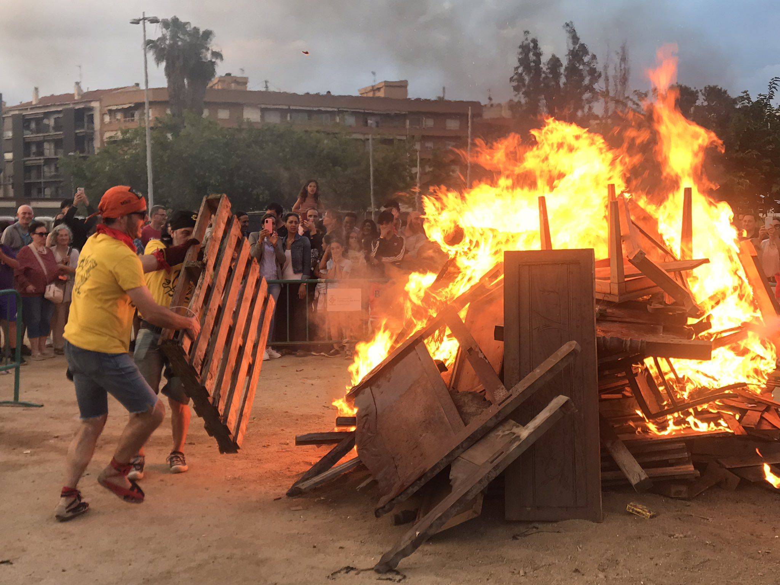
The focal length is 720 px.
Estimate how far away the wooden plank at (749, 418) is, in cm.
540.2
